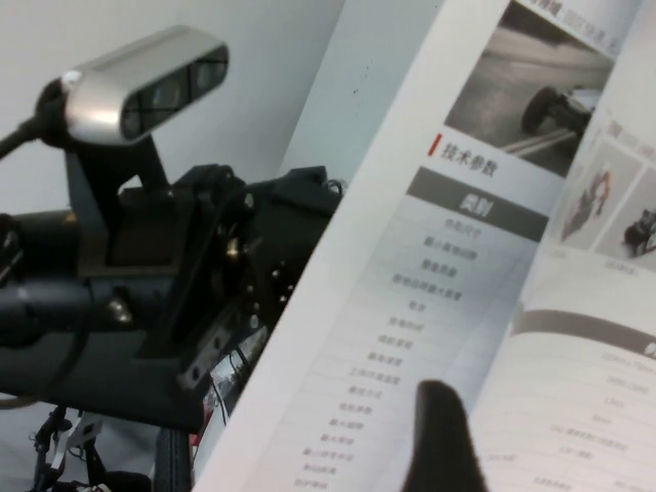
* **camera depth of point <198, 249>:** 246 mm
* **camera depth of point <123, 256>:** 261 mm
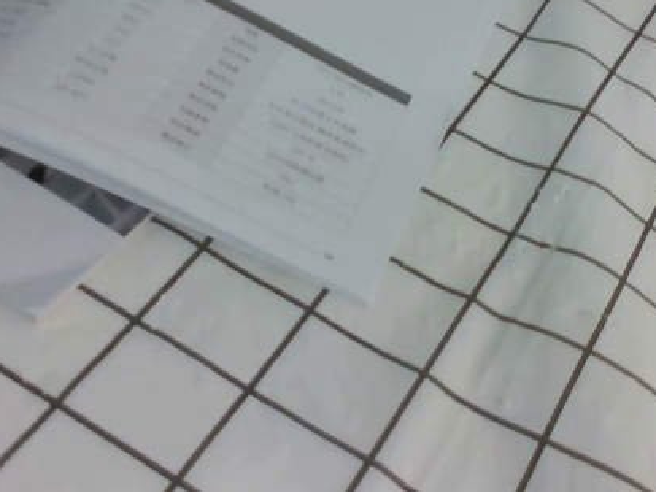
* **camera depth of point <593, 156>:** 424 mm
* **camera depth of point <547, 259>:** 386 mm
